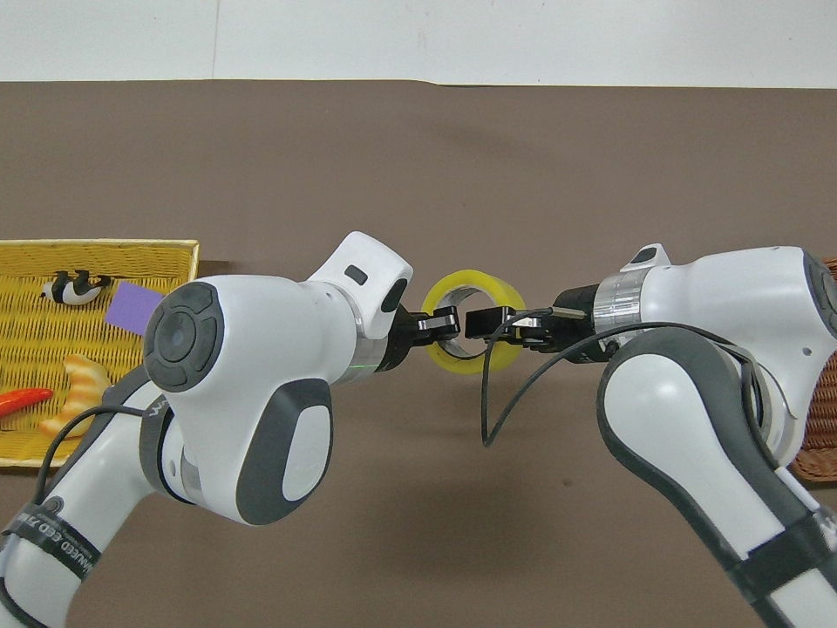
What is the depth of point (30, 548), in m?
0.39
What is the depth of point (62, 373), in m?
0.84
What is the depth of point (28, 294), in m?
0.86
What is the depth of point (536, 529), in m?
0.84
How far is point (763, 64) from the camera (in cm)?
94.4
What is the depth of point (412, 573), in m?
0.83
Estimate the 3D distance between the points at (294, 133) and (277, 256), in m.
0.20
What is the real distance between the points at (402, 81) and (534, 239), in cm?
32.1
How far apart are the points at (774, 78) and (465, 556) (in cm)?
86.8
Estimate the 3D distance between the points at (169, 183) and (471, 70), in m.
0.49
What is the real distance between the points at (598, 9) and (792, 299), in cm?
72.9
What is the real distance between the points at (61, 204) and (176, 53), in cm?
29.1
